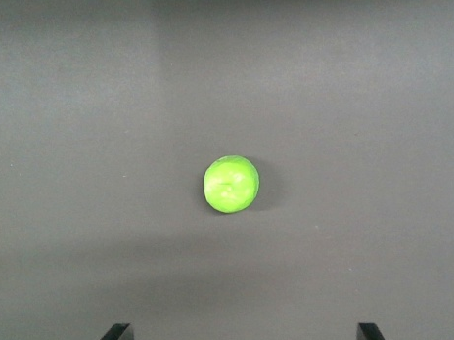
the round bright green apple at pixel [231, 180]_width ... 3 inches
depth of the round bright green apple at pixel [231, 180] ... 19 inches
